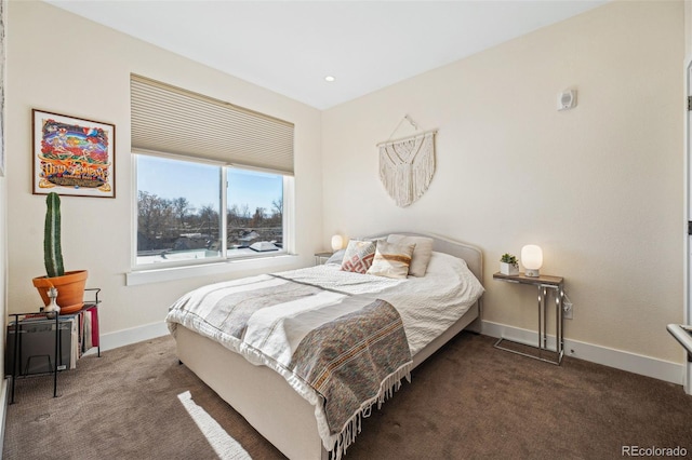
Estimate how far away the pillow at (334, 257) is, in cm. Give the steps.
Opposite edges: (328, 264), (344, 248)
Real size ≈ 27.0 cm
Size in the image = √((344 − 328)² + (264 − 248)²) = 23 px
Focal length ≈ 290 px
Distance = focal length × real size ÷ size in the image = 290 × 27.0 ÷ 23 = 340.4 cm
